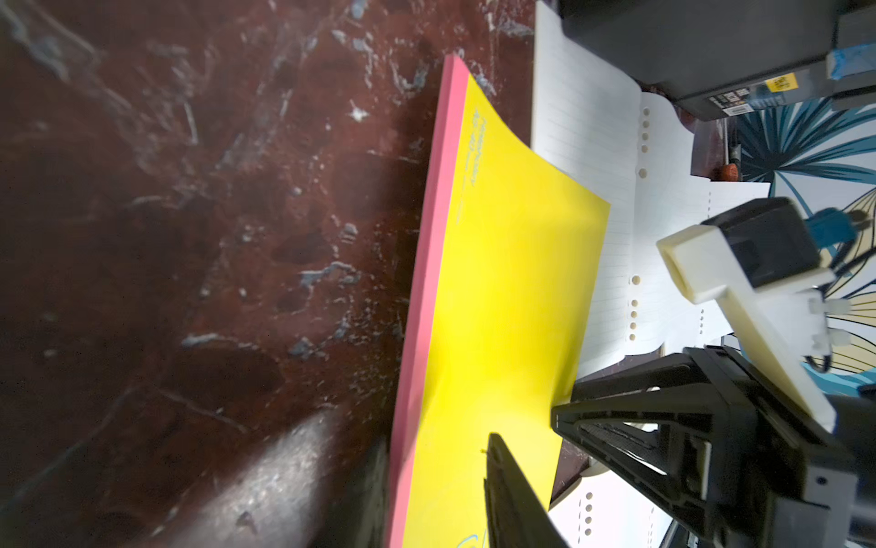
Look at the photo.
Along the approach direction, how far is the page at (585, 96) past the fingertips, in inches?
Around 6.5 inches
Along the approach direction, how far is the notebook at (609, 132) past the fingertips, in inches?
Around 7.1 inches
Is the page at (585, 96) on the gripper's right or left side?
Right
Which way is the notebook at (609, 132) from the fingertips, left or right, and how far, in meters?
0.127 meters right
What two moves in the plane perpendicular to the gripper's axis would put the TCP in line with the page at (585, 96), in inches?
3.8 inches right and 3.7 inches up
